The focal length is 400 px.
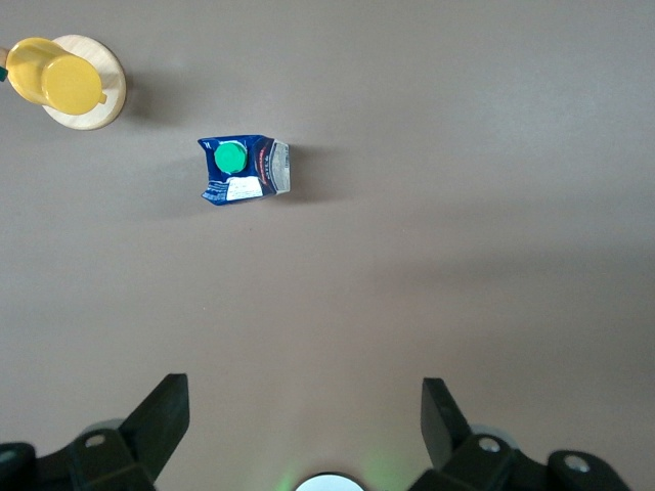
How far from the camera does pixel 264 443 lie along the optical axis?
70.4cm

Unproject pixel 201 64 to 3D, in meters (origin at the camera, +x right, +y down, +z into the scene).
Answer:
(-0.191, -0.272, 0.580)

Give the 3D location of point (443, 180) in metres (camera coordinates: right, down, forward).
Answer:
(0.173, -0.106, 0.607)

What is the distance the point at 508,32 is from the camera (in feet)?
1.850

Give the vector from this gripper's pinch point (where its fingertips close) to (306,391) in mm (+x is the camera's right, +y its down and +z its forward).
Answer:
(-31, 182, 518)

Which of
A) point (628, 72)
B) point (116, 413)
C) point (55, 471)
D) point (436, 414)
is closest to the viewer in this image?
point (55, 471)

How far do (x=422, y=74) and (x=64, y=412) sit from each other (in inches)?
32.50

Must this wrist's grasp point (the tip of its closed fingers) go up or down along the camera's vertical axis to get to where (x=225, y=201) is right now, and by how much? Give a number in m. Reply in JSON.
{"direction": "up", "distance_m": 0.114}

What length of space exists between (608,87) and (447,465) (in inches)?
26.67

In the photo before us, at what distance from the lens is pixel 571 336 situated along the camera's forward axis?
65.3cm

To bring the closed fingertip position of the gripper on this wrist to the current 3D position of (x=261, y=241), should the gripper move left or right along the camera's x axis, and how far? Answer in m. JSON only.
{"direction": "left", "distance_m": 0.100}

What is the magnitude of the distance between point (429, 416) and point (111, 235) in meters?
0.632

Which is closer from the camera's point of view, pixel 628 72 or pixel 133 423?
pixel 133 423

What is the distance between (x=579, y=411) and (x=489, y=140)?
1.615 ft

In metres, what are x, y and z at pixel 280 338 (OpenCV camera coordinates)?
(-0.083, 0.148, 0.664)

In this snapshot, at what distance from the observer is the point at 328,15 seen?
564 mm

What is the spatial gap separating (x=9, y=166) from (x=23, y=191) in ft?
0.138

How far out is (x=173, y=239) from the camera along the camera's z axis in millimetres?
634

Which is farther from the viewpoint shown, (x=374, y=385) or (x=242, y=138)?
(x=374, y=385)

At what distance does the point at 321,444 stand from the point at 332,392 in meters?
0.105

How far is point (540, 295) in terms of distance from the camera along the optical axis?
640mm

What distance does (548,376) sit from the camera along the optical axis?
2.193ft

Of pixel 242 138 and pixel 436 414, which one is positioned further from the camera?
pixel 242 138

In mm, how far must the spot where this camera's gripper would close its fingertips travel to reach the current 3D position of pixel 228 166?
304

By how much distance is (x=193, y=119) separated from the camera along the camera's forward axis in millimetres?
596

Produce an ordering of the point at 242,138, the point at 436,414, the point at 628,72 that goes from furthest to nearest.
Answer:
the point at 628,72, the point at 242,138, the point at 436,414

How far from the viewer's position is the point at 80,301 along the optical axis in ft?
2.156
